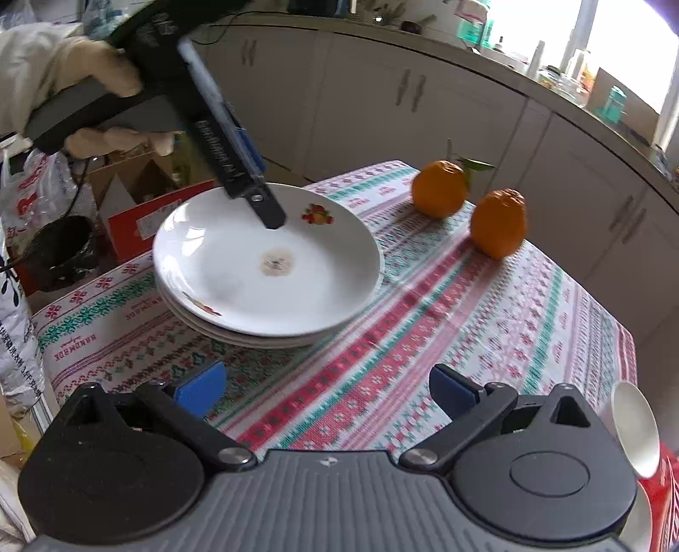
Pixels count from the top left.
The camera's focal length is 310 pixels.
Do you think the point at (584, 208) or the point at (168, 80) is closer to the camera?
the point at (168, 80)
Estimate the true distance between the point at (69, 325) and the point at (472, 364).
34.5 cm
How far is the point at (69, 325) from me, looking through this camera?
19.2 cm
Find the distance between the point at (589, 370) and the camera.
27.9 cm
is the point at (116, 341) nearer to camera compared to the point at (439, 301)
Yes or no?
yes
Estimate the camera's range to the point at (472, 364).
25.5 cm
